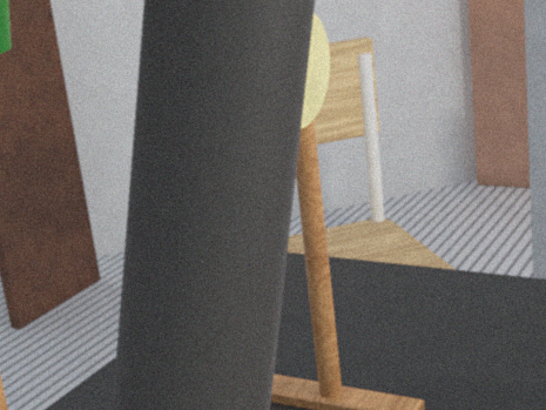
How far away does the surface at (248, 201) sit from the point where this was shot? Approx. 31.0 cm.
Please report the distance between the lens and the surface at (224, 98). Approx. 30.0 cm.
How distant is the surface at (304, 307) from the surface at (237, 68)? Approx. 75.1 cm.
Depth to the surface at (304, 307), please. Approx. 103.3 cm.
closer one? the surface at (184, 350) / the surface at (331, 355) The surface at (184, 350).
